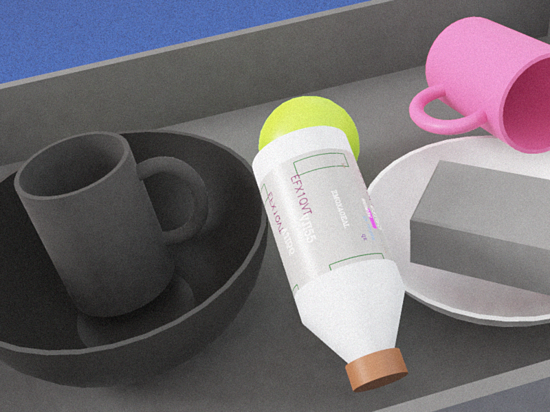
In the comparison between the spot at (201, 133) and the mug @ (105, 220), the closer to the camera is the mug @ (105, 220).
The straight-line distance between the bottle @ (334, 250) and the spot at (361, 85) is 33.0cm.
From the viewpoint of this photo, the bottle @ (334, 250) is 38.9cm away.
In this image, the depth of the spot at (525, 128) is roughly 53.6cm.
Of the two, the spot at (238, 144) and the spot at (103, 299), the farther is the spot at (238, 144).
From the viewpoint of this photo, the spot at (361, 85) is 68.6cm away.
Relative to the camera, the spot at (262, 101) sits at a depth of 68.0cm.
